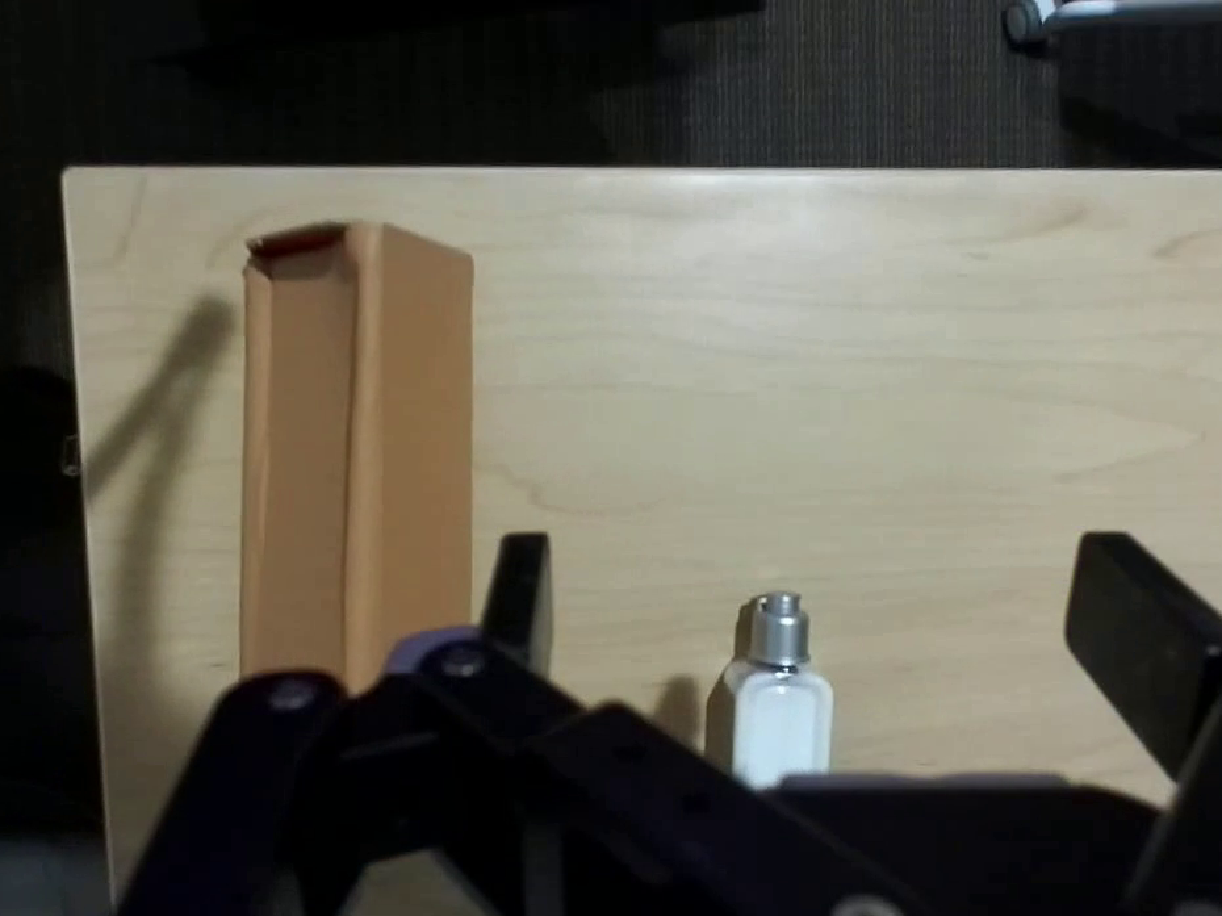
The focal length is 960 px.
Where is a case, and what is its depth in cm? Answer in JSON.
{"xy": [410, 433], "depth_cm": 25.4}
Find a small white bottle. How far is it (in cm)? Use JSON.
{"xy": [781, 722], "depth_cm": 28.7}
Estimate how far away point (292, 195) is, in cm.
28.8
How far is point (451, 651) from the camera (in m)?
0.115
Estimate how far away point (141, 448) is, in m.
0.289
